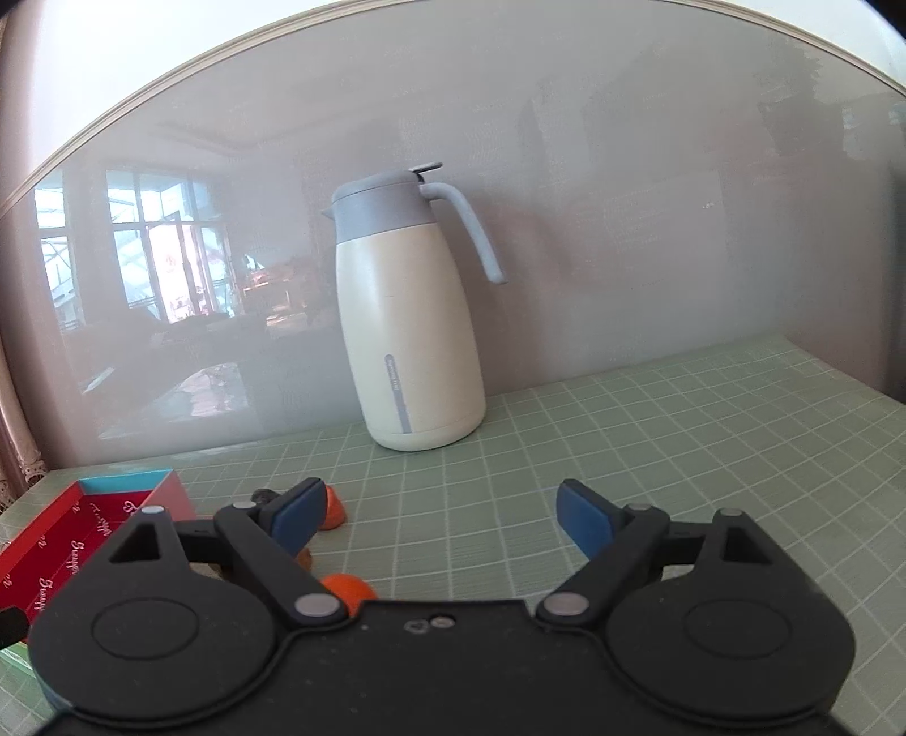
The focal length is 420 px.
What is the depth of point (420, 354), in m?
0.37
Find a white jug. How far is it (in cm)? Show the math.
Location: (404, 312)
Endpoints: (399, 170), (448, 443)
Apparent span = sqrt((448 - 399)^2 + (443 - 170)^2) = 277 px
Physical span: about 25.5 cm
Depth = focal length * physical span / apparent span = 420 * 25.5 / 277 = 38.7 cm
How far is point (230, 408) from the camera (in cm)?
53.3
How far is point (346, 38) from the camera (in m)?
0.38
